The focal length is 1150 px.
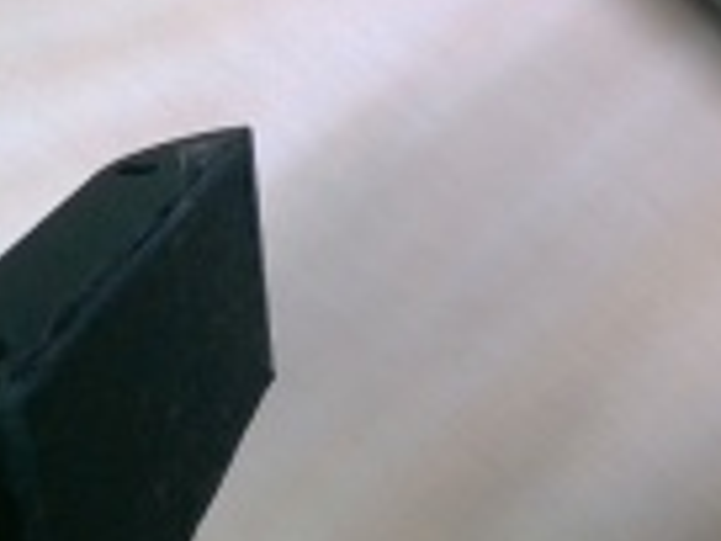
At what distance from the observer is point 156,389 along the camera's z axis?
0.082 m

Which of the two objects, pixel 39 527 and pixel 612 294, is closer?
pixel 39 527

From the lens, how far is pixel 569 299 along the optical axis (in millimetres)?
142

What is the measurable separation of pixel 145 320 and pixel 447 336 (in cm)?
6.7

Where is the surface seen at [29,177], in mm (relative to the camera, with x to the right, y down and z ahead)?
(-41, -12, 156)

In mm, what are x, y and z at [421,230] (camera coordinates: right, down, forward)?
(8, -5, 147)

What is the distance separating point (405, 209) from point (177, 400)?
6.8 centimetres

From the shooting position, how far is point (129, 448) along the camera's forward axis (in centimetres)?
7.9

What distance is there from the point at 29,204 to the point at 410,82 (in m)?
0.050

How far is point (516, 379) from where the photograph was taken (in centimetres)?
14.0

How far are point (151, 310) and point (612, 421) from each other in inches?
2.87

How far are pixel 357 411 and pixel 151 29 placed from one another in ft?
0.194

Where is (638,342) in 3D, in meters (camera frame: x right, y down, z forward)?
(0.034, 0.009, 0.139)

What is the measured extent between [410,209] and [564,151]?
0.021 m

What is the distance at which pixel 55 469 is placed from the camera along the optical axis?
71 millimetres

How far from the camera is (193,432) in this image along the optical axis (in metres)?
0.088

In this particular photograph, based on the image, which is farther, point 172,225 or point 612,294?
point 612,294

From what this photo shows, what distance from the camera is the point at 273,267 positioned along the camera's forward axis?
14.8 cm

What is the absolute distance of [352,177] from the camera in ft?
0.493

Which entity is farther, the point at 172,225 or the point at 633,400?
the point at 633,400

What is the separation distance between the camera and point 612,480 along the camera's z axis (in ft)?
0.443
